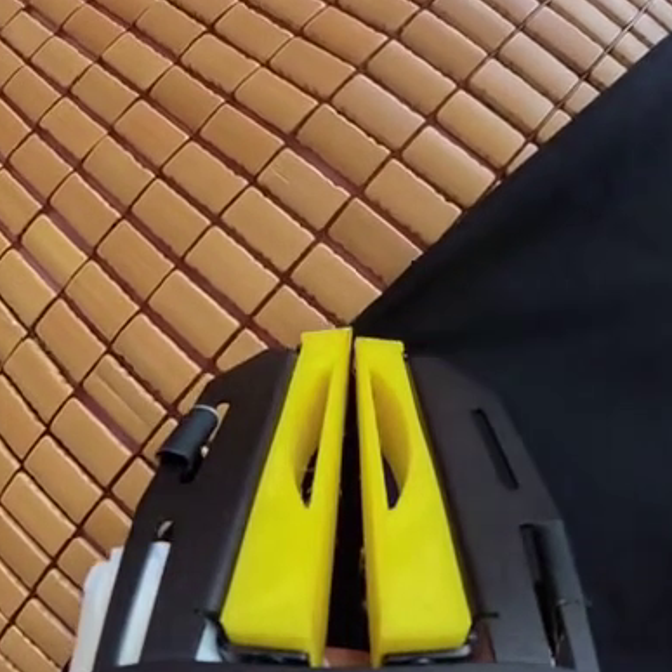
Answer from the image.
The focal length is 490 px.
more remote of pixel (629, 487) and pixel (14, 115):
pixel (14, 115)
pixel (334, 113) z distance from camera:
0.241 m
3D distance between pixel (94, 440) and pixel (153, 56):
0.219 m
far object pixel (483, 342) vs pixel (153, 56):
pixel (153, 56)
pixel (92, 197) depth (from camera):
0.245 m
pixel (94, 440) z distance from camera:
0.233 m
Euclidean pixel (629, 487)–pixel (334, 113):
0.239 m
